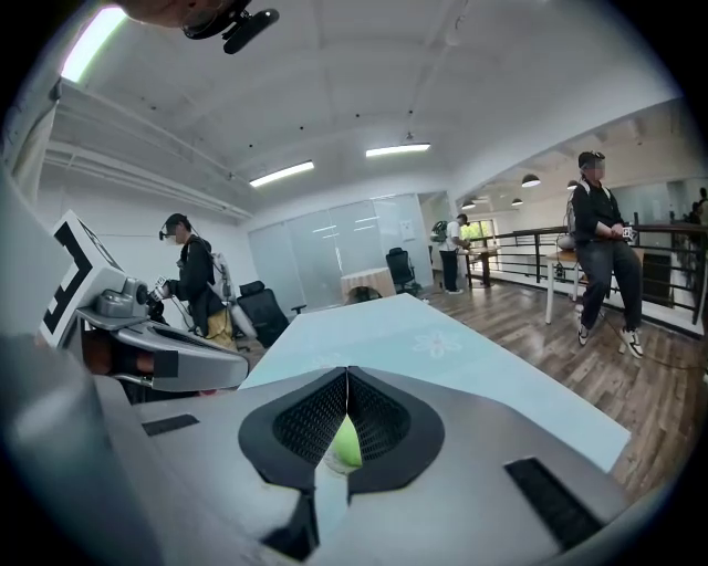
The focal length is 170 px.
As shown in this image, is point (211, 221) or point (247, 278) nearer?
point (211, 221)

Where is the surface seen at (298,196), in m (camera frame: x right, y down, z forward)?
(-1.195, -1.929, 3.325)

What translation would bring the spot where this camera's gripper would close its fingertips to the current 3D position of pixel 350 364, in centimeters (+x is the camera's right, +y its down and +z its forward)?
(-0.1, 19.7, 38.3)

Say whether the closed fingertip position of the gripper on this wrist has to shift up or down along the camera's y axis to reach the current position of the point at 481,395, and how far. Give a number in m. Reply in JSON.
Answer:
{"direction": "down", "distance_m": 0.176}

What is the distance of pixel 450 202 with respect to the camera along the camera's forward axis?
11.178ft

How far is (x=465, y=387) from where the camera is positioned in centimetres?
29.1

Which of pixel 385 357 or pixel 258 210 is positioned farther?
pixel 258 210

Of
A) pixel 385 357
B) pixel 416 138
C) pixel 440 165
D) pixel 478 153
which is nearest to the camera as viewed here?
pixel 385 357

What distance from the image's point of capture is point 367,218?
3452 mm

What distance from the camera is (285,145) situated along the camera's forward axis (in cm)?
245.7

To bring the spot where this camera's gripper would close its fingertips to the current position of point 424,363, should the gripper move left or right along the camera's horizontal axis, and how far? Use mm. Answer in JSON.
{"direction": "right", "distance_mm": 205}

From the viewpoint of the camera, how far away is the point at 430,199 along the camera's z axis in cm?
376.1

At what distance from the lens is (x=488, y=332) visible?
1.491 meters

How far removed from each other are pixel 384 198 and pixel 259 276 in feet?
11.007

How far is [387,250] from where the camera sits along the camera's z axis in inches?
140.32

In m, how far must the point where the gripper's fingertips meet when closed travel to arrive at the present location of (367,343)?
0.524

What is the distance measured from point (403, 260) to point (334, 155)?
2673mm

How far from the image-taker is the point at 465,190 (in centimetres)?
297.9

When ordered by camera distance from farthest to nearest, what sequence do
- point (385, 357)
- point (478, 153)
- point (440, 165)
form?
point (440, 165), point (478, 153), point (385, 357)

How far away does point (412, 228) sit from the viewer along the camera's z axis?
351.1 cm

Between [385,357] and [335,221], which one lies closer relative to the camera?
[385,357]

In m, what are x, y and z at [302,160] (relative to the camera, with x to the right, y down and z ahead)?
(-1.046, -2.579, 2.953)

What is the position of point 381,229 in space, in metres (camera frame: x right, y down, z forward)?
(0.618, -1.187, 3.498)

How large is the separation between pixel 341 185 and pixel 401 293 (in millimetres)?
2671

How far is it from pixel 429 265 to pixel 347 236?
1.974m

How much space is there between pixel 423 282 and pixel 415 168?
2653 mm

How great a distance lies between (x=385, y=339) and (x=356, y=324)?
8.86 inches
